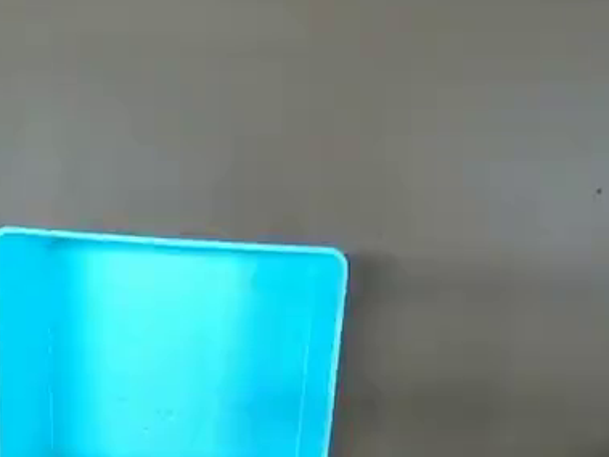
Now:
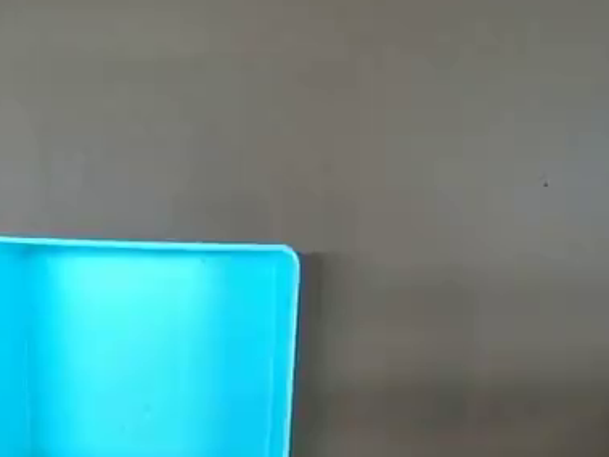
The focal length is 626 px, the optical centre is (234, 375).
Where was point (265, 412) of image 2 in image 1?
[300, 417]
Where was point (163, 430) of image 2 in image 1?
[192, 432]
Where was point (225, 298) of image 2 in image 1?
[264, 297]
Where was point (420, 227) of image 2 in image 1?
[471, 231]
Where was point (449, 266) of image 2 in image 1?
[499, 272]
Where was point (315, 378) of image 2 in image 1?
[353, 384]
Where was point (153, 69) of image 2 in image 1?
[198, 54]
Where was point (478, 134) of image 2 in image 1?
[537, 135]
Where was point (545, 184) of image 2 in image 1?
[604, 190]
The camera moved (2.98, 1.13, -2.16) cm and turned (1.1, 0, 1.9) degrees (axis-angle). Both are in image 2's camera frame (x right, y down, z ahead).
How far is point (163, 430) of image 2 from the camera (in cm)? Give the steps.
In image 1: (192, 432)
Lens distortion: small
With the camera's turn undone = (192, 432) rotated by (-1.1, 0, -1.9) degrees = (194, 446)
Shift in x = 194 − 163 = 31 px
Pixels from centre = 194 − 234 = -40 px
Depth = (focal length × move right − pixels from centre × move ahead) / shift = (626 × 2.98 − (-40) × (-2.16)) / 31 = (1865.48 − 86.4) / 31 = 1779.08 / 31 = 57.4 cm
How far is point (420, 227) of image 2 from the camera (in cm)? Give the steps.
In image 1: (471, 231)
Lens distortion: small
With the camera's turn undone = (471, 231) rotated by (-1.1, 0, -1.9) degrees = (465, 236)
Shift in x = 465 − 420 = 45 px
Pixels from centre = 465 − 234 = 231 px
Depth = (focal length × move right − pixels from centre × move ahead) / shift = (626 × 2.98 − 231 × (-2.16)) / 45 = (1865.48 − (-498.96)) / 45 = 2364.44 / 45 = 52.5 cm
